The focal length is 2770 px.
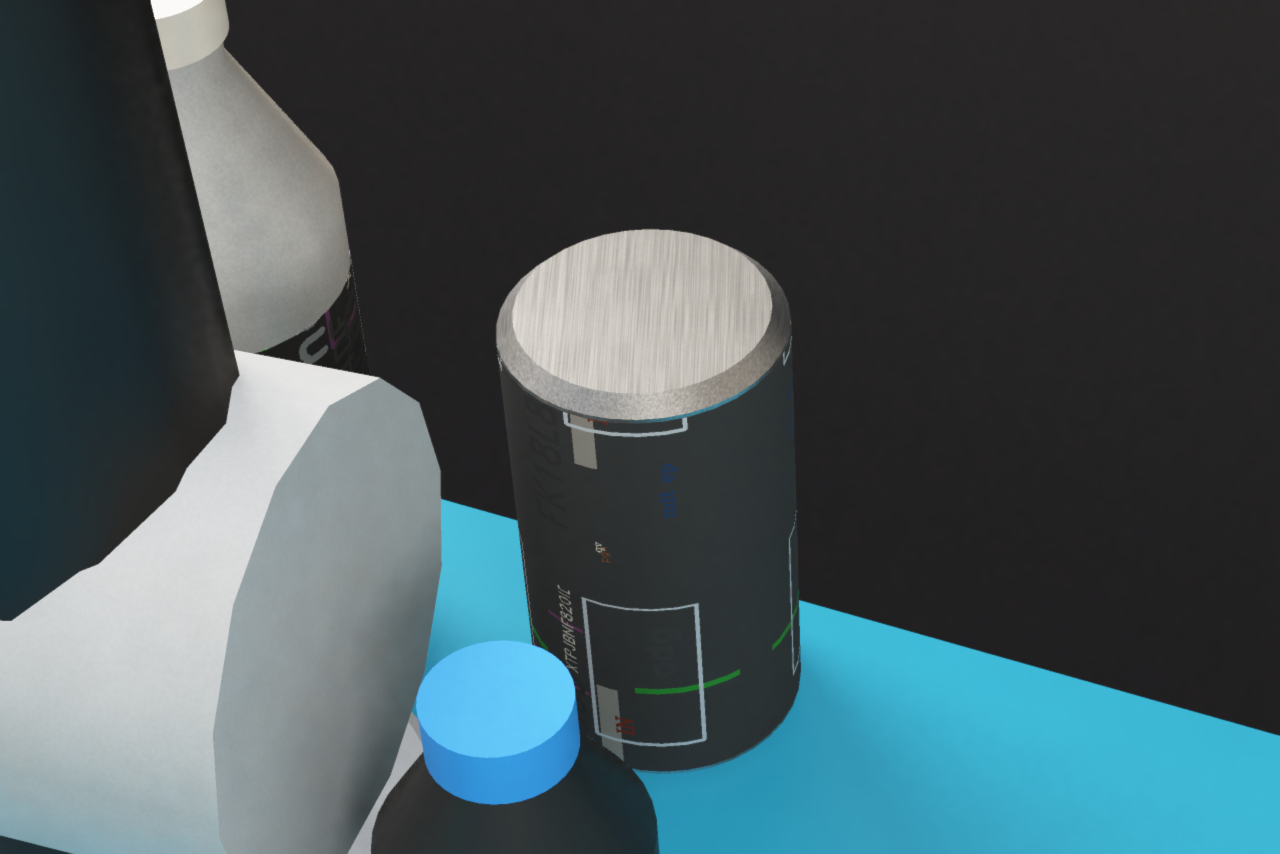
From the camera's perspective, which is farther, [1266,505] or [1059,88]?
[1266,505]

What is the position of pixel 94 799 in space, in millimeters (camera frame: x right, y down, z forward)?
(-102, 70, 519)

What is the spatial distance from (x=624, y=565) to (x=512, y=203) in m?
0.559

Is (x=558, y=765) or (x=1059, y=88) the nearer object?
(x=558, y=765)

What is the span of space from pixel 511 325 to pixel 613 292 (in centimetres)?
2.5

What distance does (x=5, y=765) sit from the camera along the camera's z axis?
523 mm

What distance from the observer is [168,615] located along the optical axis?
504 millimetres

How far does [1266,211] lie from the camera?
100.4 cm

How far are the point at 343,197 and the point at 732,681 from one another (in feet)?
1.959

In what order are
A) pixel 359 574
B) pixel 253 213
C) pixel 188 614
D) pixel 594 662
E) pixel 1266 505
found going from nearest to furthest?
pixel 188 614 < pixel 359 574 < pixel 253 213 < pixel 594 662 < pixel 1266 505

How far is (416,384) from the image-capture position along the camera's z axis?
126.7 centimetres

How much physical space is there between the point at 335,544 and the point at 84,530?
5.6 cm

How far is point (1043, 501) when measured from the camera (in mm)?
1143

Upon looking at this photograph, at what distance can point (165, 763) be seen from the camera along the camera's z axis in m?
0.509

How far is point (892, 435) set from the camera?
115.7 centimetres

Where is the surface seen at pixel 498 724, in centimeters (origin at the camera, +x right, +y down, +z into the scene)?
(-2.6, 5.5, 51.5)

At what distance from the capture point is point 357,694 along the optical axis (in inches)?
22.27
